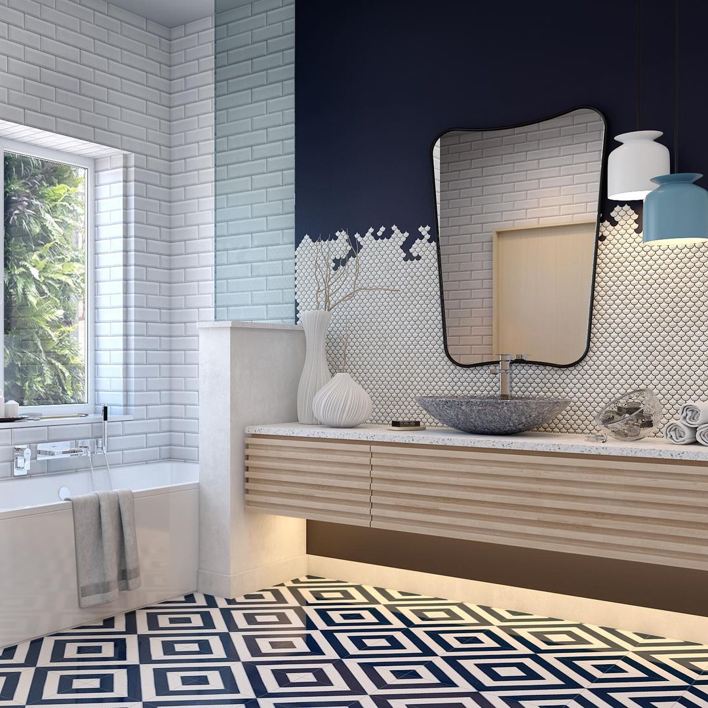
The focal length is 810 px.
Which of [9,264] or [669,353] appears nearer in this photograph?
[669,353]

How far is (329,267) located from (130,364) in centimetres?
153

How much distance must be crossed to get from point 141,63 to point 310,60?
1265 millimetres

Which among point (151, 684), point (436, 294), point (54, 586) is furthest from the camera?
point (436, 294)

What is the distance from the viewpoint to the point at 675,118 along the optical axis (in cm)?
338

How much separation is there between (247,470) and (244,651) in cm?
105

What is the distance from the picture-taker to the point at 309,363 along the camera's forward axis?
426 centimetres

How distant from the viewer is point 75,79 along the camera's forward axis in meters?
4.71

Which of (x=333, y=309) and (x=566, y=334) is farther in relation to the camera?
(x=333, y=309)

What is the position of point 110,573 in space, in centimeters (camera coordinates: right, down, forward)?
(-108, 97, 357)

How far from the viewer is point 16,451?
171 inches

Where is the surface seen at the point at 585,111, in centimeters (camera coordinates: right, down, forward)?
(103, -108, 360)

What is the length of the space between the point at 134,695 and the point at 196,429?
2462 millimetres

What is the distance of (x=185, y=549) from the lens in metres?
4.04

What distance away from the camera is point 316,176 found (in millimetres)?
4523

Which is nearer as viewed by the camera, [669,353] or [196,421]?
[669,353]

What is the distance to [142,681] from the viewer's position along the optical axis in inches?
116

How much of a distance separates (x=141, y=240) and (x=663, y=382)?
129 inches

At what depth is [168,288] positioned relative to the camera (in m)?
5.30

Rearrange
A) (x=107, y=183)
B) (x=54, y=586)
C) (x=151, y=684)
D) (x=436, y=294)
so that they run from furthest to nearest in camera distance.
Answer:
(x=107, y=183), (x=436, y=294), (x=54, y=586), (x=151, y=684)

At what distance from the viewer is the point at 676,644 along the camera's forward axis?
10.9ft

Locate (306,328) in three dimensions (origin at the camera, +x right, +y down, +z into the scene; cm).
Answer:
(-25, -14, 428)

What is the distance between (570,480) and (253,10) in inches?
128
